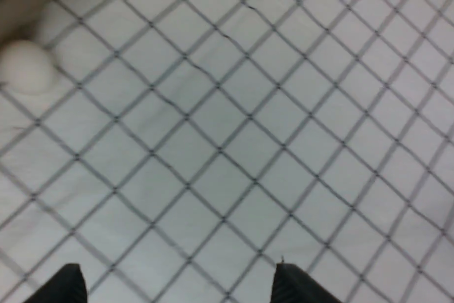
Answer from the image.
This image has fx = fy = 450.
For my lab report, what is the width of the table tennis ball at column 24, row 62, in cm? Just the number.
4.1
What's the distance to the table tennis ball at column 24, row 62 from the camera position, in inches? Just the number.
13.9
